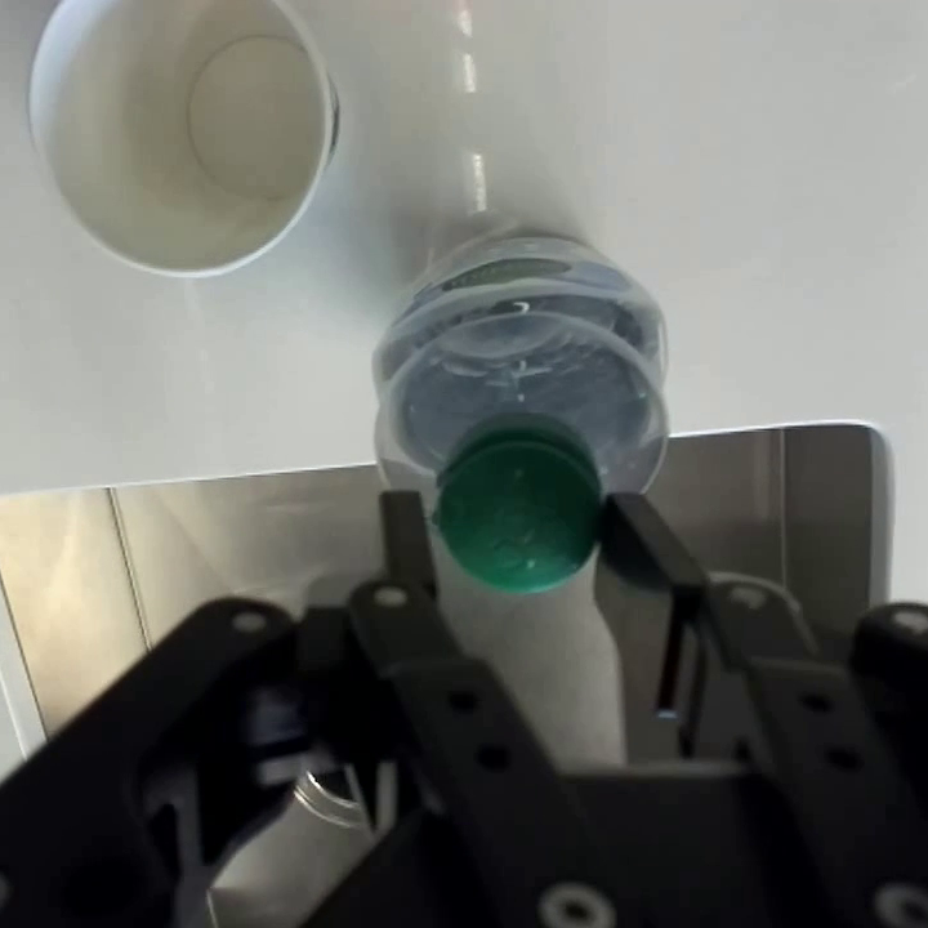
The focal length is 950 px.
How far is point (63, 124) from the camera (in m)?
0.287
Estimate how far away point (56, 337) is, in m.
0.419
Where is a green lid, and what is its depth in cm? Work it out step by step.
Position in the image: (520, 516)
Edges: (510, 591), (525, 427)
Size in the image = sqrt((525 - 510)^2 + (591 - 427)^2) = 165 px
Actual size: about 3.1 cm
Distance = focal length * actual size / size in the image = 950 * 3.1 / 165 = 17.8 cm
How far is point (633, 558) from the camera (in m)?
0.148
